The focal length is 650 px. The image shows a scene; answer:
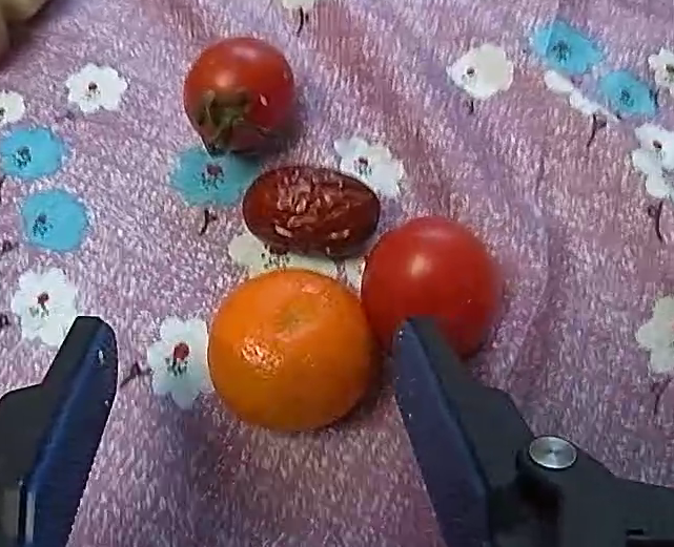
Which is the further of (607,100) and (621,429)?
(607,100)

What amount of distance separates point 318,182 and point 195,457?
0.069m

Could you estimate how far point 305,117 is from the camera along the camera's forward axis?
0.583ft

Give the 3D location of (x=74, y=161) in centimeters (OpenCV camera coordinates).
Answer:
(-7.5, -3.1, 17.1)

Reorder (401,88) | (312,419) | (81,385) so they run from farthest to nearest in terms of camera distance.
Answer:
(401,88), (312,419), (81,385)

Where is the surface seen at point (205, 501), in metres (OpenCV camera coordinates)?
(-0.027, 0.050, 0.131)

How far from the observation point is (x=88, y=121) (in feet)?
0.586

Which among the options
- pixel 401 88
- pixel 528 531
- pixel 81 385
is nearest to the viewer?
pixel 528 531

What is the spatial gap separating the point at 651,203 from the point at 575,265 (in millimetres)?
26

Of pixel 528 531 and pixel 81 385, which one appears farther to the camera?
pixel 81 385

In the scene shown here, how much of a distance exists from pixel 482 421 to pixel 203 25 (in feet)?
0.509

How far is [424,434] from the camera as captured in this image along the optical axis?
0.105 m

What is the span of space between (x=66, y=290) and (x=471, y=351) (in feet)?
0.323

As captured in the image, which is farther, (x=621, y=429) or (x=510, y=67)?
(x=510, y=67)

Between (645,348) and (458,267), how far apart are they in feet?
0.193

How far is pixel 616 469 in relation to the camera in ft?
0.442

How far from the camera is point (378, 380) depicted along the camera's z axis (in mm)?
144

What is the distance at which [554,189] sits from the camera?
165 millimetres

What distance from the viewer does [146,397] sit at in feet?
0.464

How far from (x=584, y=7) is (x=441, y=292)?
0.139 meters

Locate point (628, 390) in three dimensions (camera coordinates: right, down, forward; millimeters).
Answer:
(70, 30, 143)

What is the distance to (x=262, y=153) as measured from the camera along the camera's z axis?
173mm

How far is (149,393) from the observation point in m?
0.142
